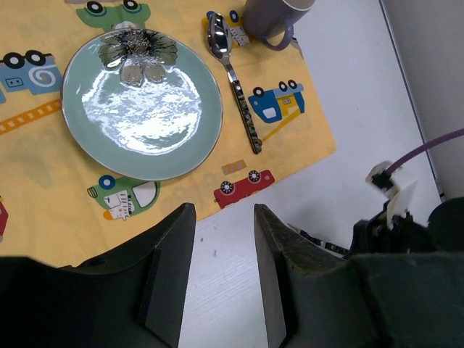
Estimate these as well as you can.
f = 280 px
Input: how far forward along the gripper's pointing direction is the spoon located at (235, 87) relative to the finger tips
Options: 169 mm | 297 mm | 917 mm | 522 mm
Output: 297 mm
Input: Left of the end effector or right of it, where's the teal plate located at (141, 109)?
Options: left | right
Output: left
Input: how much distance between gripper fingers and the grey mug located at (272, 18)
Options: 92 mm | 47 mm | 181 mm | 356 mm
Output: 356 mm
Input: What's the forward offset of the teal plate located at (141, 109) from the fingertips along the tool axis?
Options: 218 mm | 109 mm
Output: 218 mm
